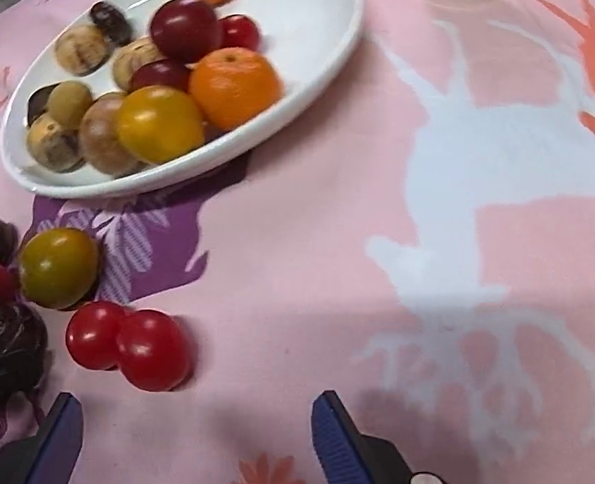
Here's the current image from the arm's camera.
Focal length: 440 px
[request] Depth estimate for the point at [386, 171], please. Round it.
[reply] 19 centimeters
[request] I want to know how far the point at [368, 327] is from the camera. Round it.
[reply] 16 centimeters
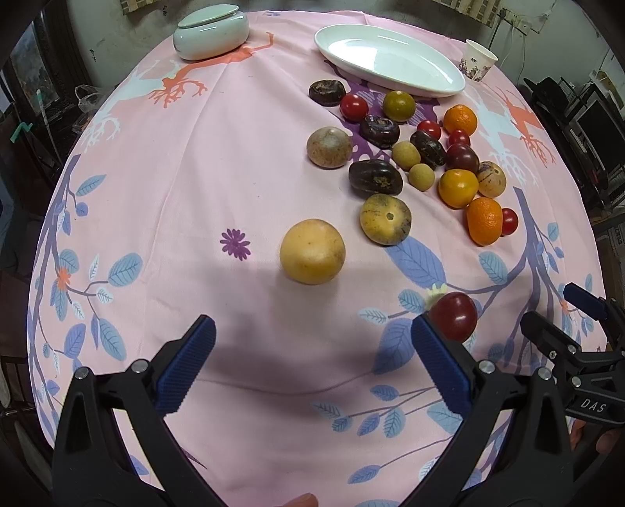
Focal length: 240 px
[request] Depth estimate for the point at [387, 414], please. Round it.
[reply] 14 centimeters
[request] I want to know how far the point at [191, 135] is from the camera. Round it.
[reply] 22 centimeters
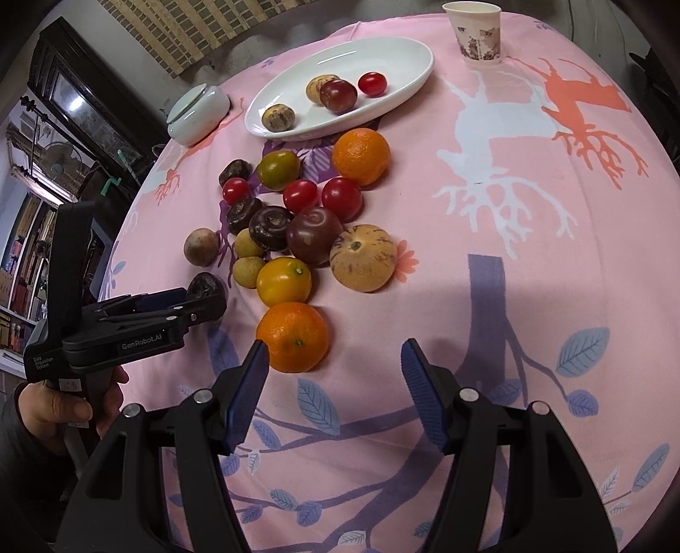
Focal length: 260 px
[request] Depth estimate for the point at [204, 194], please. Round it.
[reply] 31 centimeters
[request] I want to know how far the point at [320, 384] is from the camera. Round it.
[reply] 16 centimeters
